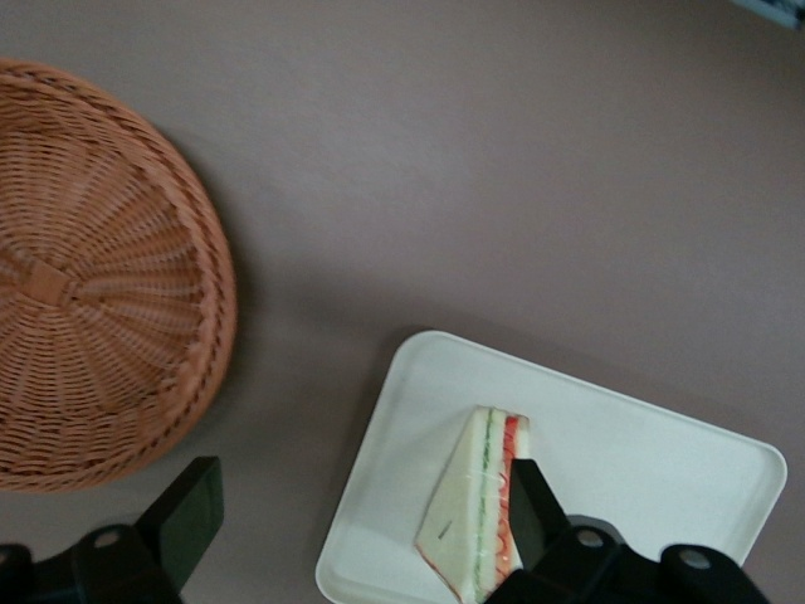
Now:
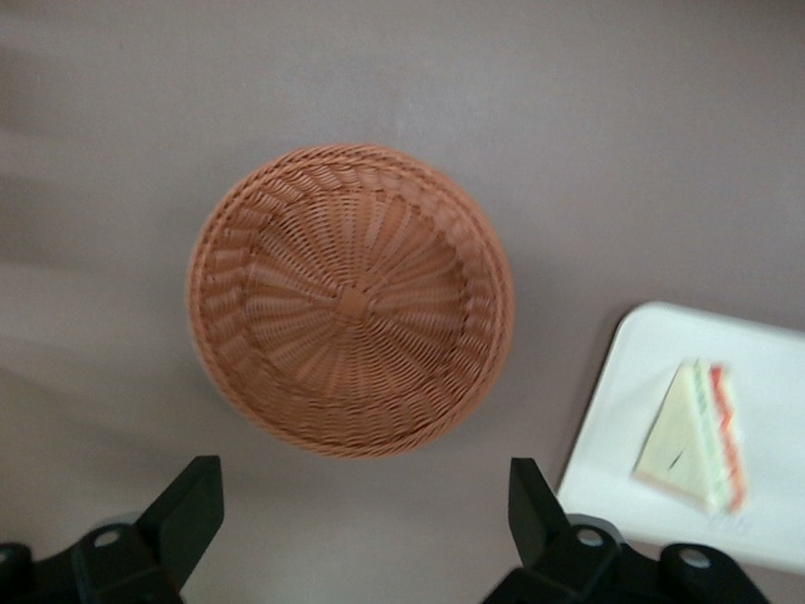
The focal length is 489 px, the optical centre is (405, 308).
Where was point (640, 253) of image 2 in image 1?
[426, 266]
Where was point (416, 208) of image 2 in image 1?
[140, 171]
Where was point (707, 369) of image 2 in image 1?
[504, 415]
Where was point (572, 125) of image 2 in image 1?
[347, 100]
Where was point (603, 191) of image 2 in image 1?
[382, 185]
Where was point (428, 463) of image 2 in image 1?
hidden
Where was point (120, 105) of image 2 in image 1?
out of view
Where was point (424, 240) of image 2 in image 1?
[149, 213]
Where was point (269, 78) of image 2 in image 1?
out of view
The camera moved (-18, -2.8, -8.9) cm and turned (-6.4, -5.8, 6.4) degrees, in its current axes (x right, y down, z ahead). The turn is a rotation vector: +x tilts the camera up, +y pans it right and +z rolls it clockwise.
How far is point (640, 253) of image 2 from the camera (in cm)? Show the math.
Match in image 1: (426, 266)
Lens distortion: small
Corrected for the turn = (426, 266) rotated by (6.4, 5.8, -6.4) degrees = (469, 205)
Parallax in x = 469 - 640 = -171 px
Pixels from centre = 469 - 405 = 64 px
Depth = (focal length · move right - pixels from centre · move ahead) / parallax = (489 · (-18) - 64 · (-8.9)) / (-171) = (-8802 - (-569.6)) / (-171) = -8232.4 / (-171) = 48.1 cm
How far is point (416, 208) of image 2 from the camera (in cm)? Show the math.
Match in image 1: (140, 171)
Lens distortion: small
Corrected for the turn = (140, 171) rotated by (6.4, 5.8, -6.4) degrees = (177, 146)
Parallax in x = 177 - 416 = -239 px
Pixels from centre = 177 - 405 = -228 px
Depth = (focal length · move right - pixels from centre · move ahead) / parallax = (489 · (-18) - (-228) · (-8.9)) / (-239) = (-8802 - 2029.2) / (-239) = -10831.2 / (-239) = 45.3 cm
